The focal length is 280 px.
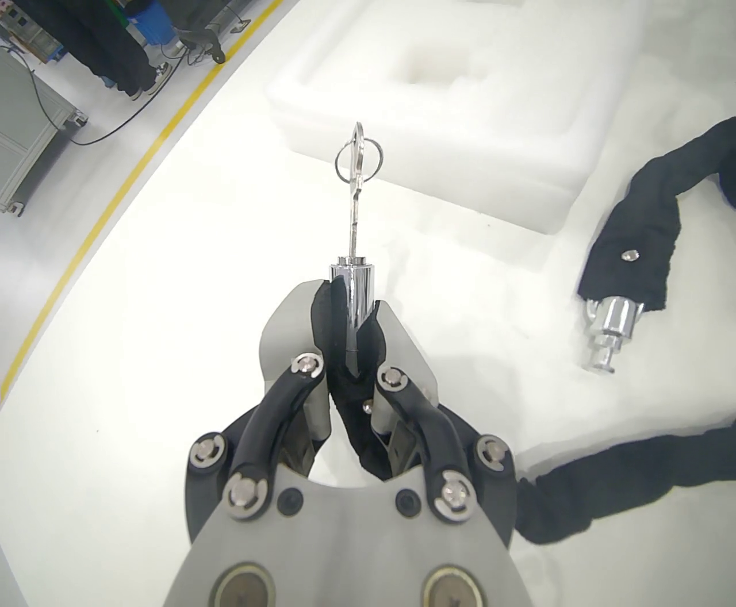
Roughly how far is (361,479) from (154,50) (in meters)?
3.277

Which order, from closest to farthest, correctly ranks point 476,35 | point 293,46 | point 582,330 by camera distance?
point 582,330 < point 476,35 < point 293,46

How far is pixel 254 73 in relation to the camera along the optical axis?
0.272 m

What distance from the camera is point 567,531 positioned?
10.9 cm

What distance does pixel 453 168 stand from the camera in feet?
0.489

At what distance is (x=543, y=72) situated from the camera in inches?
5.46

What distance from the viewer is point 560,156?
117mm

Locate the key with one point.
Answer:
(354, 171)

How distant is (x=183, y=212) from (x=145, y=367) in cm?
13.3

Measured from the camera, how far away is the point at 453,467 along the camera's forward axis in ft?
0.202

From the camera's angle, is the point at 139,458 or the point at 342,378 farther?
the point at 139,458

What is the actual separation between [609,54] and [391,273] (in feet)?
0.546

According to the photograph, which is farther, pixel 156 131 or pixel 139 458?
pixel 156 131

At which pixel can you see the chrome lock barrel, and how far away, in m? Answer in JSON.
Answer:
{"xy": [356, 287], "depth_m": 0.110}

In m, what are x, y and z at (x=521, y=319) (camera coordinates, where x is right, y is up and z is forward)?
(0.089, -0.005, 0.142)

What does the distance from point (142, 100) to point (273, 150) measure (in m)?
2.397

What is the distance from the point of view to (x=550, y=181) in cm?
12.3

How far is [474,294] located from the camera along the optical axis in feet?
0.497

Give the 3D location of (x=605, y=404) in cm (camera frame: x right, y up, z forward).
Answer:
(11.9, -4.5, 12.1)
